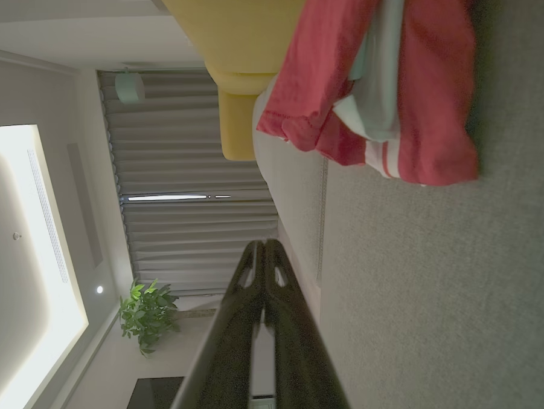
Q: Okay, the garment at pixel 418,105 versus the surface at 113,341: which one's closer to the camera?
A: The garment at pixel 418,105.
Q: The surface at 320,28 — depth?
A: 19 cm.
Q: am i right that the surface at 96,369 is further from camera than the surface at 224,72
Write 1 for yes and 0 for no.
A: 1
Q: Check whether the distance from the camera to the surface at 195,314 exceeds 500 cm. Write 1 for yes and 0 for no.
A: 0
